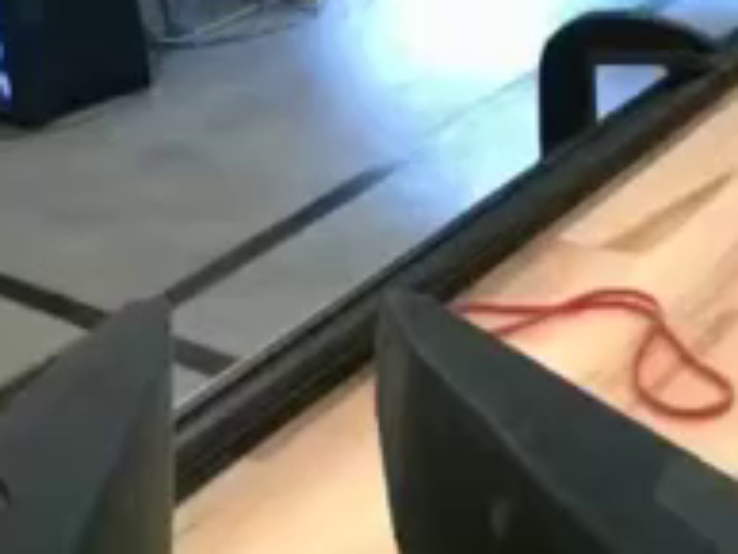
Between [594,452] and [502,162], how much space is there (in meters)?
2.932

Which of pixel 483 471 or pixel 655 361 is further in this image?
pixel 655 361

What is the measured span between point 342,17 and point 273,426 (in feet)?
12.916

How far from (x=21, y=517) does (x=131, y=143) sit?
339.0 cm

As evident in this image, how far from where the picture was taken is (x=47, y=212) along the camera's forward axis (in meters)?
3.001

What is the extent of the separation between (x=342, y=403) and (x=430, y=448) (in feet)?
1.233

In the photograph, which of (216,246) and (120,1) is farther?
(120,1)

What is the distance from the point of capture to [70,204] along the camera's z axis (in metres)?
3.039

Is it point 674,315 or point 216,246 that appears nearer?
point 674,315

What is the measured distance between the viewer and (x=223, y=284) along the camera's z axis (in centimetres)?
255.5

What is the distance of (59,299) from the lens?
2551mm

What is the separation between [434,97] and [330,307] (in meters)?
3.005

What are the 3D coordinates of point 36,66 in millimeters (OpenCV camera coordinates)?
(-987, -620, 3546)

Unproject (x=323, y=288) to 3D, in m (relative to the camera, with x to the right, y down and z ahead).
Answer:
(-0.099, 0.020, 2.496)

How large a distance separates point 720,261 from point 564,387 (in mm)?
472

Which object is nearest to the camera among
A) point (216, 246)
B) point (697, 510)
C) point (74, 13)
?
point (697, 510)

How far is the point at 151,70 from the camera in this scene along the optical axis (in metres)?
3.992

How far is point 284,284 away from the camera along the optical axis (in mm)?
2528

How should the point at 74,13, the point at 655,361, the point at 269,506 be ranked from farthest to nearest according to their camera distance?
1. the point at 74,13
2. the point at 655,361
3. the point at 269,506

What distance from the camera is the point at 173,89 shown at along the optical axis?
375.6cm

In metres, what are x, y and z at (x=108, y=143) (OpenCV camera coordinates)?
(-0.729, -0.372, 3.394)

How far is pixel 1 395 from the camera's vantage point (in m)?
2.227

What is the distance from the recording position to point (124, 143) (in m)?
3.376
